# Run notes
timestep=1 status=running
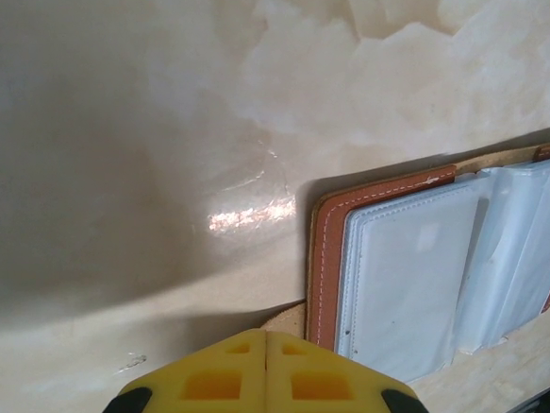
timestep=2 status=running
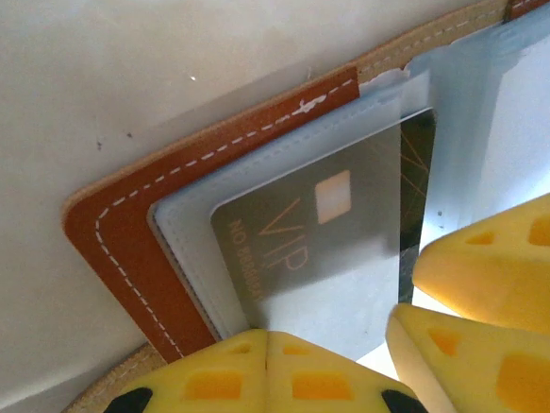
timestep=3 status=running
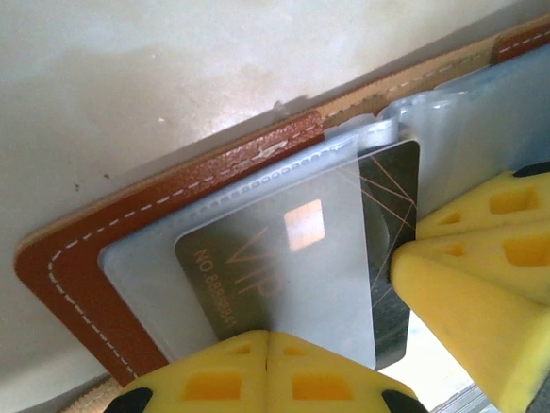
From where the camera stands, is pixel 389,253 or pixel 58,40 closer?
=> pixel 58,40
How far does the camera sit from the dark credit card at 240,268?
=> 0.073 m
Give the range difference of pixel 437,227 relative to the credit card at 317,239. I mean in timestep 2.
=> 0.024 m
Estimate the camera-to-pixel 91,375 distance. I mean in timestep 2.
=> 0.077 m
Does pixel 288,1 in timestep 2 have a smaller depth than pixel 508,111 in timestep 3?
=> yes
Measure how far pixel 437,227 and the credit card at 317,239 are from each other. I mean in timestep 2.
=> 0.044 m
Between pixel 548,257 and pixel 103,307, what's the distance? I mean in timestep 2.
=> 0.088 m
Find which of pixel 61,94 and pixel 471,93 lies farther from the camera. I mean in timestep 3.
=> pixel 471,93
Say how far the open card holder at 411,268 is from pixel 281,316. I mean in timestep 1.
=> 0.050 m
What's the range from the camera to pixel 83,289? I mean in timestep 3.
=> 0.061 m
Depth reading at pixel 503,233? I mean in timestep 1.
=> 0.149 m
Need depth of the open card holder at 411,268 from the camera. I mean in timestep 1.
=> 0.133 m
